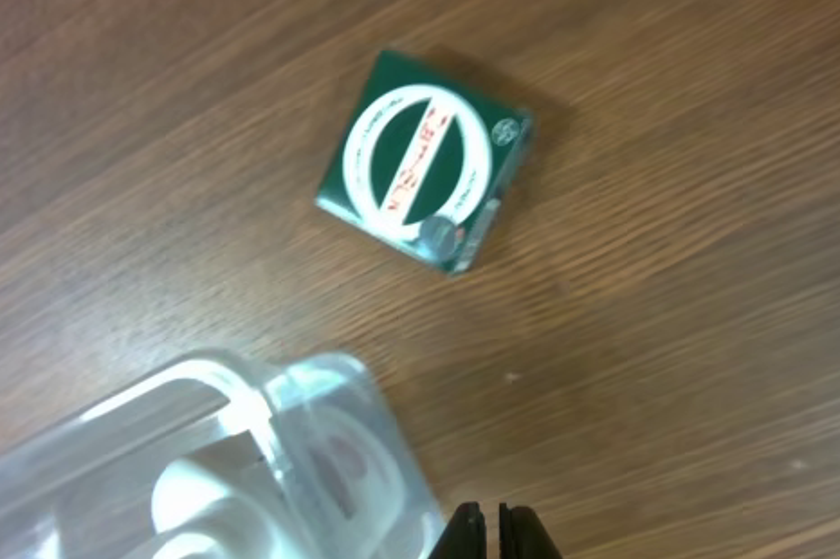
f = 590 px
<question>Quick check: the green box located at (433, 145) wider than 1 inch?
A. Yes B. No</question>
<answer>A.</answer>
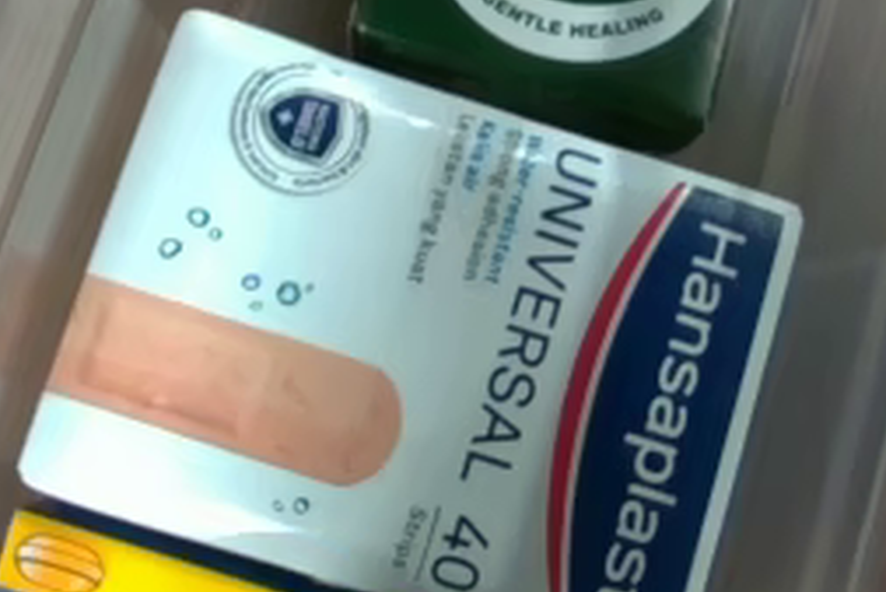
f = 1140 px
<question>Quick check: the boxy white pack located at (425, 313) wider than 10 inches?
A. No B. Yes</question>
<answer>A.</answer>
